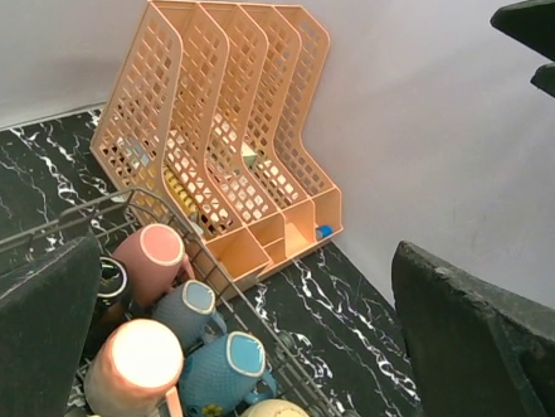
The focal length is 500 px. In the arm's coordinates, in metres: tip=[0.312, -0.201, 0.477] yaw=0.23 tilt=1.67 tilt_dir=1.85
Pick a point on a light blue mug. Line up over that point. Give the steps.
Light blue mug: pixel (186, 309)
Spot straight below the gripper: below the picture
Error right in the picture ≈ 0.118 m
Error up in the picture ≈ 0.219 m
Picture right, in the arm's axes = (cos(yaw), sin(yaw)) = (cos(0.23), sin(0.23)) = (0.974, 0.228)
Picture up, in the arm's axes = (-sin(yaw), cos(yaw)) = (-0.228, 0.974)
Move = error right · picture right + error up · picture up = 0.118 · (0.974, 0.228) + 0.219 · (-0.228, 0.974) = (0.065, 0.240) m
Target = tip + move = (0.312, -0.201) + (0.065, 0.240) = (0.377, 0.039) m
Length of the move = √(0.065² + 0.240²) = 0.249 m
Already lined up (within 0.02 m)? 0.249 ≥ 0.02, so no
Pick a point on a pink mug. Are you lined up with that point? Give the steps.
Pink mug: pixel (152, 255)
Spot straight below the gripper: below the picture
Error right in the picture ≈ 0.062 m
Error up in the picture ≈ 0.262 m
Picture right, in the arm's axes = (cos(yaw), sin(yaw)) = (cos(0.23), sin(0.23)) = (0.974, 0.228)
Picture up, in the arm's axes = (-sin(yaw), cos(yaw)) = (-0.228, 0.974)
Move = error right · picture right + error up · picture up = 0.062 · (0.974, 0.228) + 0.262 · (-0.228, 0.974) = (0.001, 0.269) m
Target = tip + move = (0.312, -0.201) + (0.001, 0.269) = (0.313, 0.068) m
Length of the move = √(0.001² + 0.269²) = 0.269 m
Lined up (within 0.02 m)? 0.269 ≥ 0.02, so no
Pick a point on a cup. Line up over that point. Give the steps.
Cup: pixel (136, 368)
Spot straight below the gripper: below the picture
Error right in the picture ≈ 0.070 m
Error up in the picture ≈ 0.133 m
Picture right, in the arm's axes = (cos(yaw), sin(yaw)) = (cos(0.23), sin(0.23)) = (0.974, 0.228)
Picture up, in the arm's axes = (-sin(yaw), cos(yaw)) = (-0.228, 0.974)
Move = error right · picture right + error up · picture up = 0.070 · (0.974, 0.228) + 0.133 · (-0.228, 0.974) = (0.038, 0.146) m
Target = tip + move = (0.312, -0.201) + (0.038, 0.146) = (0.350, -0.055) m
Length of the move = √(0.038² + 0.146²) = 0.151 m
Already lined up (within 0.02 m)? 0.151 ≥ 0.02, so no
